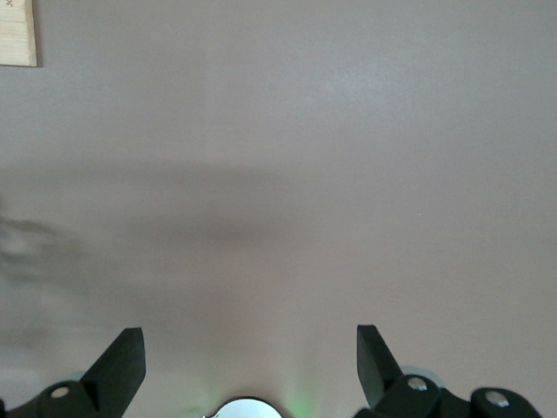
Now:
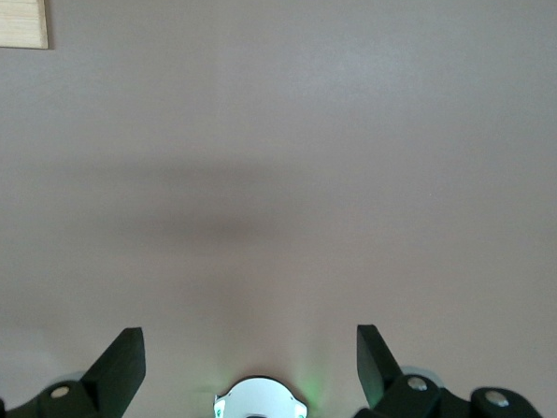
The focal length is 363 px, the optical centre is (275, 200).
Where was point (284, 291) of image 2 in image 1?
[273, 310]
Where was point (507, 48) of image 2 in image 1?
[495, 69]
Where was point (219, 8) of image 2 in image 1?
[207, 28]
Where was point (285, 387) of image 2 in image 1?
[274, 409]
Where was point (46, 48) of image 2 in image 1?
[35, 66]
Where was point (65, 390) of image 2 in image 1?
on the gripper
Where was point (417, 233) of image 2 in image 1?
[407, 253]
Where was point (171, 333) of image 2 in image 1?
[158, 352]
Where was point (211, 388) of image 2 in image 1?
[199, 409]
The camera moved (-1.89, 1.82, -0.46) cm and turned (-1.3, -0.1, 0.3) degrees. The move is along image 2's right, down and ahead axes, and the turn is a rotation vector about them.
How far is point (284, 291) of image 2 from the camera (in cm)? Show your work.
Match in image 1: (273, 310)
Lens distortion: small
Corrected for the turn = (273, 310) rotated by (1.3, 0.1, -0.3) degrees = (274, 301)
Shift in x = 274 − 284 = -10 px
Pixels from centre = 274 − 275 = -1 px
Depth = (focal length × move right − pixels from centre × move ahead) ÷ shift = (363 × (-1.89) − (-1) × (-0.46)) ÷ (-10) = (-686.07 − 0.46) ÷ (-10) = -686.53 ÷ (-10) = 68.7 cm
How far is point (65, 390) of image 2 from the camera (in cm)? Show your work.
Match in image 1: it moves with the camera, so can't triangulate
Depth ≈ 10.5 cm
